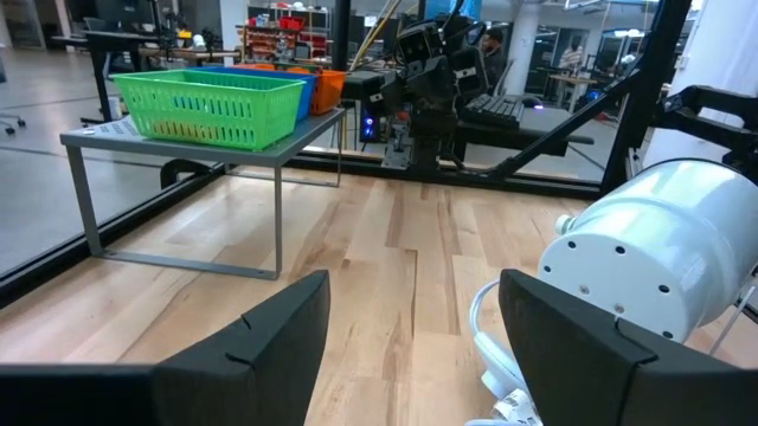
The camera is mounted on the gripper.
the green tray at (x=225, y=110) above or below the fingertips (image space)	above
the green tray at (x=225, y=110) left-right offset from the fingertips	left: 15.0 cm
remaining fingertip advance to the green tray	25.2 cm
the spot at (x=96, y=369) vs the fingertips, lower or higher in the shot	lower
